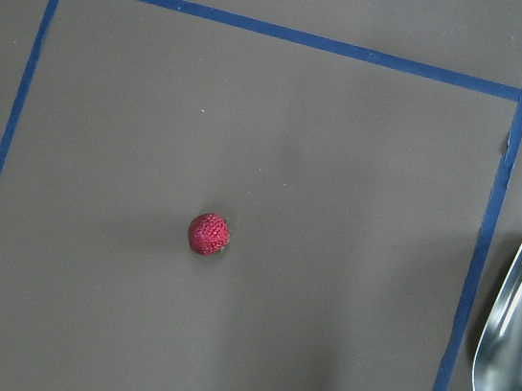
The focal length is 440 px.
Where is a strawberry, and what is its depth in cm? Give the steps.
Location: (207, 233)
Opposite edges: (188, 234), (228, 234)
Span in the image = 228 - 188 = 40 px
Actual span ~ 3.0 cm
Depth = focal length * actual span / span in the image = 440 * 3.0 / 40 = 33.0 cm
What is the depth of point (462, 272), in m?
0.333
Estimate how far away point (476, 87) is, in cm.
34.0
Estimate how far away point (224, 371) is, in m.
0.348
